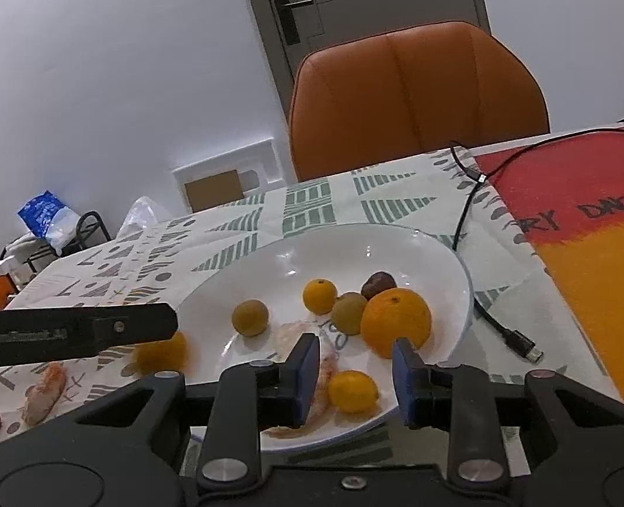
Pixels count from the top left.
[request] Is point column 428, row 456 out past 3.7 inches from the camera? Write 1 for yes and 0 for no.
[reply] 1
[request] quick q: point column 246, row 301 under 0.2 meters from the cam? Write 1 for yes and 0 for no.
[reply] 0
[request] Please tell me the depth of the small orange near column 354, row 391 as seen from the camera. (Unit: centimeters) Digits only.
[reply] 20.1
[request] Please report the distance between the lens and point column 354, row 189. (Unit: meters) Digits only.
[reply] 0.496
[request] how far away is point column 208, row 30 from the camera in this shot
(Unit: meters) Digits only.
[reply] 1.521
